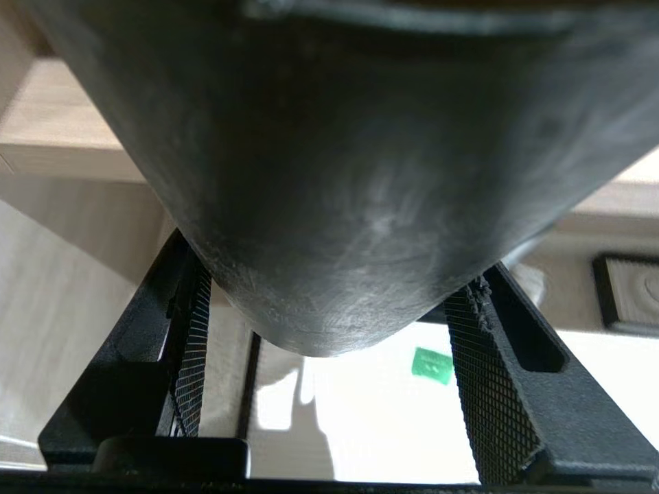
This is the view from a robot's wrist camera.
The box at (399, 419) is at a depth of 12.8 inches.
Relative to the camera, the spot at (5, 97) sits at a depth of 6.0 inches.
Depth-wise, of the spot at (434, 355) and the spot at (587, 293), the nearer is the spot at (434, 355).
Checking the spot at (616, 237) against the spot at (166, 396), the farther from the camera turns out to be the spot at (616, 237).
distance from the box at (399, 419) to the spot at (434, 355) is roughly 2.1 inches
